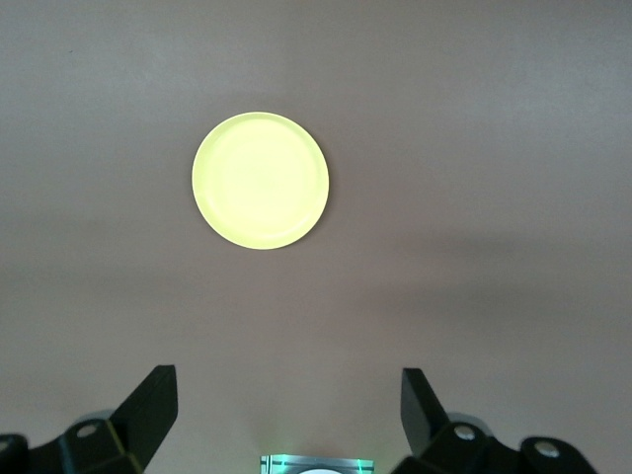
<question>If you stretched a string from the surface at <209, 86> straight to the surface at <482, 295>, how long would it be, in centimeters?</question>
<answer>48.8 centimeters.</answer>
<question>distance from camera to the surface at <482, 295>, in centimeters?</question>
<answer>56.8 centimeters.</answer>
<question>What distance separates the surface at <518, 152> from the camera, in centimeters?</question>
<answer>52.0 centimeters.</answer>
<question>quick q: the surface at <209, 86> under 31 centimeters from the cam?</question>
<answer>No.</answer>
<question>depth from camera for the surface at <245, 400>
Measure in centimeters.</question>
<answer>61.6 centimeters.</answer>
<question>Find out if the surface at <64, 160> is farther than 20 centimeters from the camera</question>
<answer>Yes.</answer>
